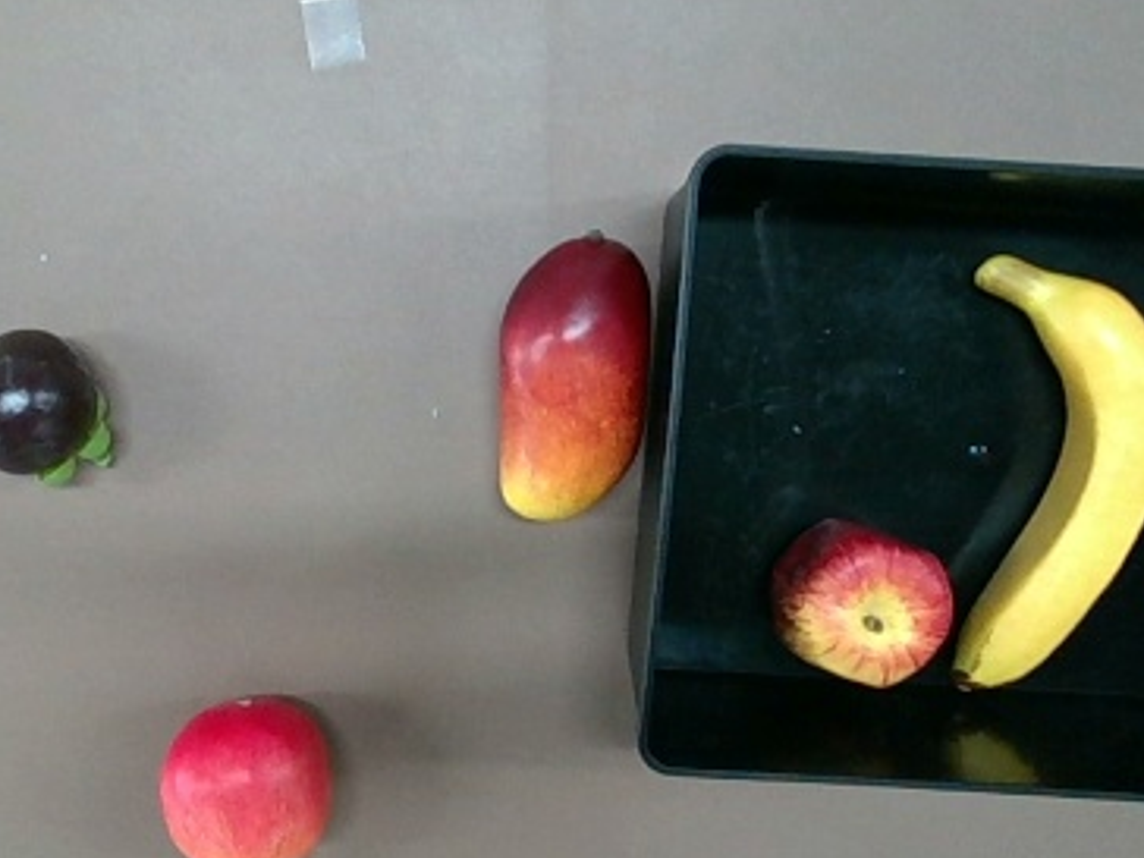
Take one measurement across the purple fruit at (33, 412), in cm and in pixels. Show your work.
Real size: about 6.2 cm
Endpoints: (33, 331), (33, 476)
Apparent size = 476 - 331 = 145 px
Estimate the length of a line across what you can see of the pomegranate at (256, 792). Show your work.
Real size: about 7.8 cm
Endpoints: (158, 792), (334, 792)
Apparent size = 334 - 158 = 176 px
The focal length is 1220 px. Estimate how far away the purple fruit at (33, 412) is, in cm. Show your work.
Depth = focal length * real size / apparent size = 1220 * 6.2 / 145 = 52.2 cm
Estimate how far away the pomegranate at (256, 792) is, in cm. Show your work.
Depth = focal length * real size / apparent size = 1220 * 7.8 / 176 = 54.1 cm
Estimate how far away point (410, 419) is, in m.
0.55
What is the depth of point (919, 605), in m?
0.50
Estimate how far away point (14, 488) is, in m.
0.57
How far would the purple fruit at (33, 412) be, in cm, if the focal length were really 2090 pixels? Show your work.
Depth = focal length * real size / apparent size = 2090 * 6.2 / 145 = 89.4 cm
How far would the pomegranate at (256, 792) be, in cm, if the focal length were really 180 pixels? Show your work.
Depth = focal length * real size / apparent size = 180 * 7.8 / 176 = 8.0 cm
